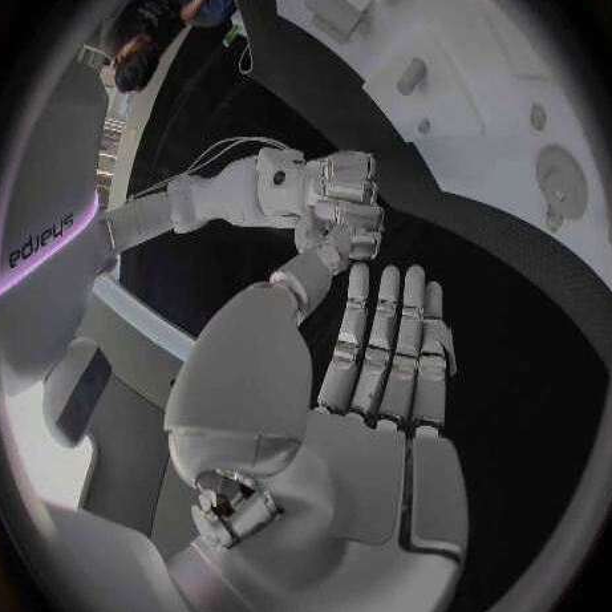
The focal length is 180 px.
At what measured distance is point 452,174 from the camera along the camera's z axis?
225 mm

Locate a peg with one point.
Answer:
[412, 78]

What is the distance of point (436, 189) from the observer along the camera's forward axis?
13.12 inches

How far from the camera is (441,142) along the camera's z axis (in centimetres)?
18.4

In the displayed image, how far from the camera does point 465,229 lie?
1.130 ft

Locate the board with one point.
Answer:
(519,69)
